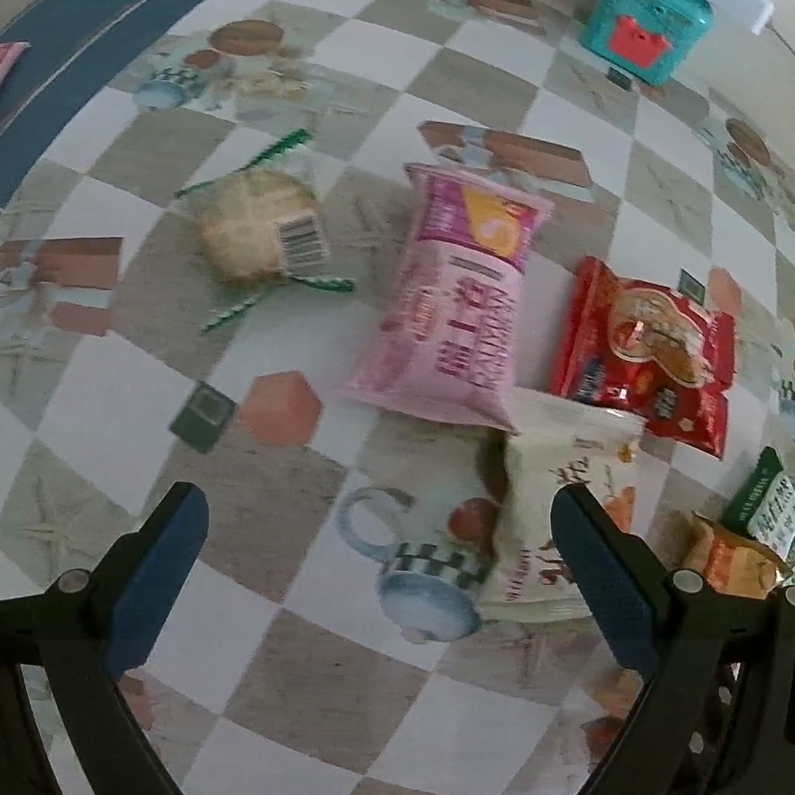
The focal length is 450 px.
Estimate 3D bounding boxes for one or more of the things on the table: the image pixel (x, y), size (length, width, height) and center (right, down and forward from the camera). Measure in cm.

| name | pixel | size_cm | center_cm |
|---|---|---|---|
| red snack packet | [647, 349] | [8.0, 6.6, 4.0] | [10.9, -1.7, 16.8] |

